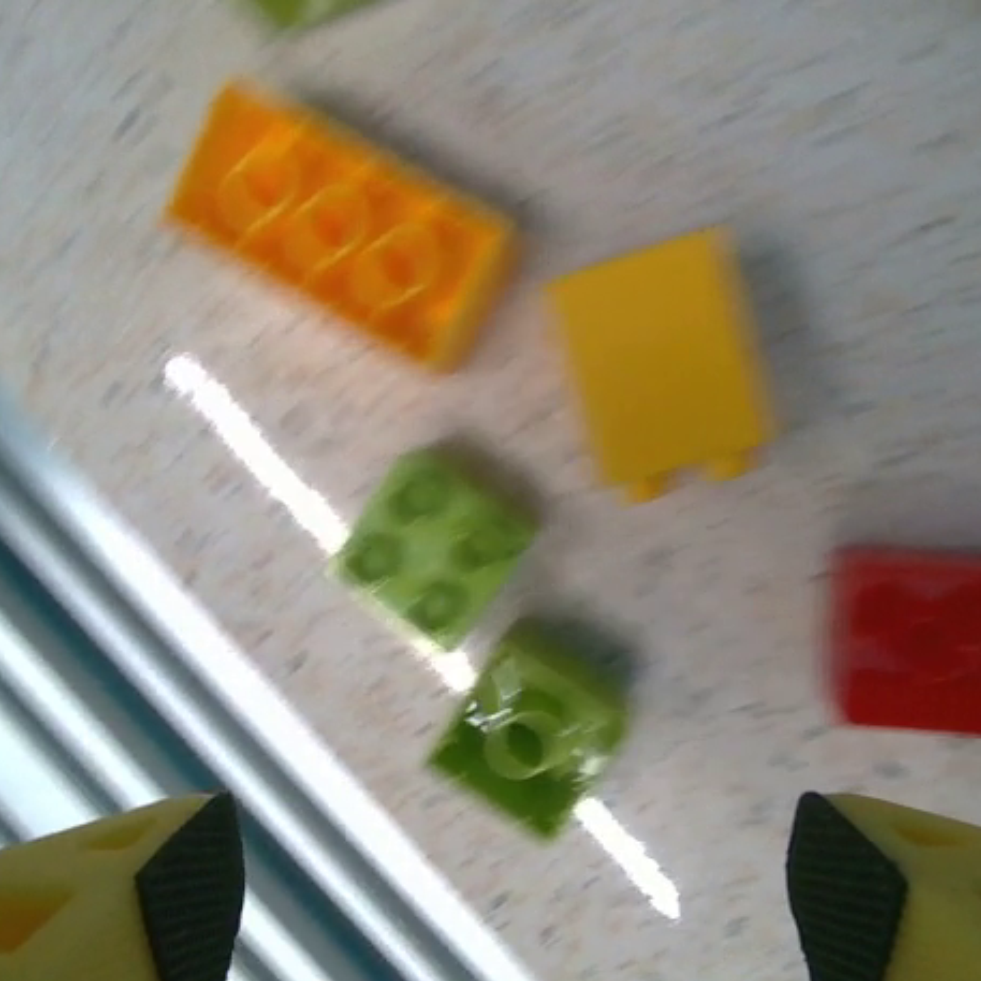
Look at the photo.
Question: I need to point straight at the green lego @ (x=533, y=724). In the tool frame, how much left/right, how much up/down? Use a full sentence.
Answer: The in-plane displacement from the gripper axis to the green lego @ (x=533, y=724) amounts to 0.2 inches to the right and 1.5 inches down.

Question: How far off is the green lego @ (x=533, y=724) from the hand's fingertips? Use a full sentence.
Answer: Measured from the fingertips, the green lego @ (x=533, y=724) is 3.0 inches away.

